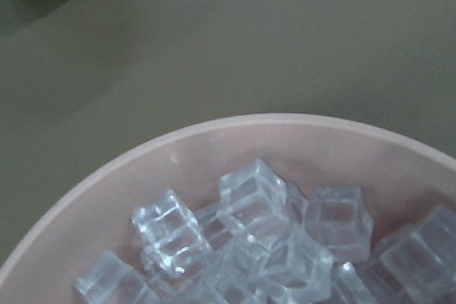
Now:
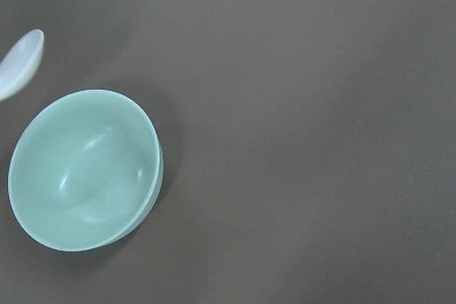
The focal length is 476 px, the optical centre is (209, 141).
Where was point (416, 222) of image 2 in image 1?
[409, 46]
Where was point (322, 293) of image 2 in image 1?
[266, 105]
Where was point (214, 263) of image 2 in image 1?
[144, 52]
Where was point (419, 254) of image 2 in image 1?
[403, 81]
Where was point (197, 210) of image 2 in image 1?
out of view
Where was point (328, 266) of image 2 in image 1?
[283, 77]
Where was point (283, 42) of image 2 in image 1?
out of view
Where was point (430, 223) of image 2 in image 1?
[427, 50]
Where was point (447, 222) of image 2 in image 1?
[449, 52]
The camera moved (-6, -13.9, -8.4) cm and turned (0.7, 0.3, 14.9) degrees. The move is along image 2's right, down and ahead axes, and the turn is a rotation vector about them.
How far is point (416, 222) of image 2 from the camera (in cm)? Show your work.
Match in image 1: (409, 46)
Lens distortion: small
Corrected for the turn = (409, 46) rotated by (-0.7, -0.3, -14.9) degrees = (375, 5)
Parallax in y = 5 - 222 = -217 px
Pixels from centre = 5 - 141 = -136 px
Depth = (focal length · move down - pixels from centre · move ahead) / parallax = (476 · (-13.9) - (-136) · (-8.4)) / (-217) = (-6616.4 - 1142.4) / (-217) = -7758.8 / (-217) = 35.8 cm
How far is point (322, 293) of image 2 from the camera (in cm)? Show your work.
Match in image 1: (266, 105)
Lens distortion: small
Corrected for the turn = (266, 105) rotated by (-0.7, -0.3, -14.9) degrees = (253, 98)
Parallax in y = 98 - 293 = -195 px
Pixels from centre = 98 - 141 = -43 px
Depth = (focal length · move down - pixels from centre · move ahead) / parallax = (476 · (-13.9) - (-43) · (-8.4)) / (-195) = (-6616.4 - 361.2) / (-195) = -6977.6 / (-195) = 35.8 cm
